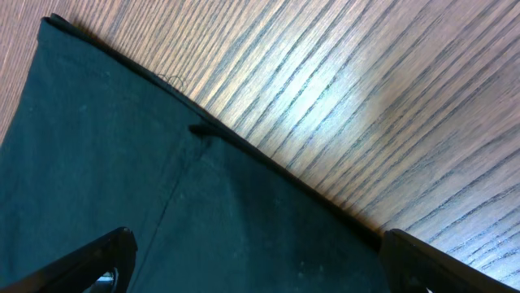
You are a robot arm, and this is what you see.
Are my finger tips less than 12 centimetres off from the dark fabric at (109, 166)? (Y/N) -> N.
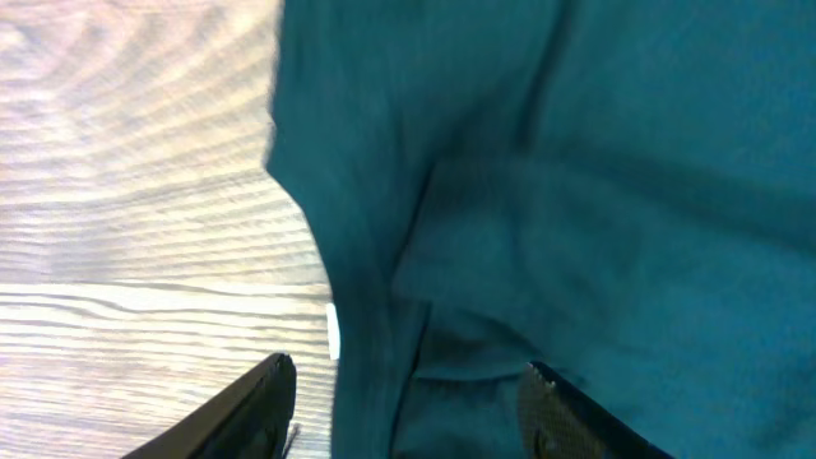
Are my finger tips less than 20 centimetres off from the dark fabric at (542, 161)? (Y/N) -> Y.
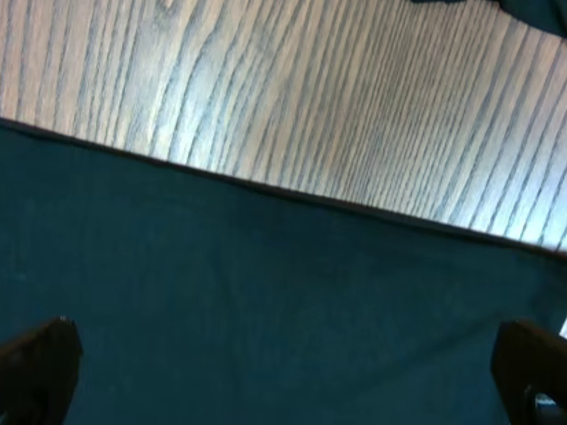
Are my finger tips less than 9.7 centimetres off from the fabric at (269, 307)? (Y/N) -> N.
